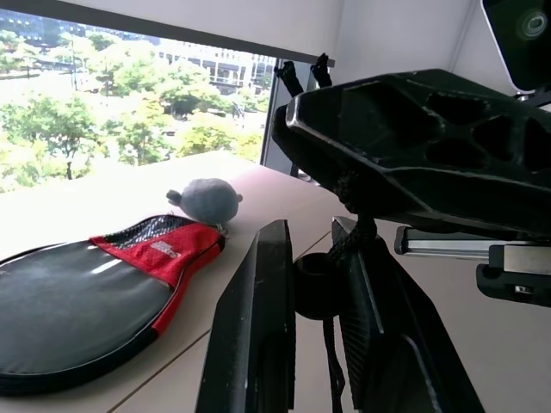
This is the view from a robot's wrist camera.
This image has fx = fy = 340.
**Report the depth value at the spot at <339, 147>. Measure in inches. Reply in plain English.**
The spot at <339, 147> sits 2.4 inches from the camera.

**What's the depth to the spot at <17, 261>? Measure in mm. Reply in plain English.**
The spot at <17, 261> sits 322 millimeters from the camera.

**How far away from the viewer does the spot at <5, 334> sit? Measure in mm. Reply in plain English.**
The spot at <5, 334> lies at roughly 249 millimeters from the camera.

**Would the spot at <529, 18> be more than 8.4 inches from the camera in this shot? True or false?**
false

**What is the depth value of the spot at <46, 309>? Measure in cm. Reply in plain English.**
The spot at <46, 309> is at a depth of 27.6 centimeters.

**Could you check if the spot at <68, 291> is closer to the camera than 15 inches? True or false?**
true

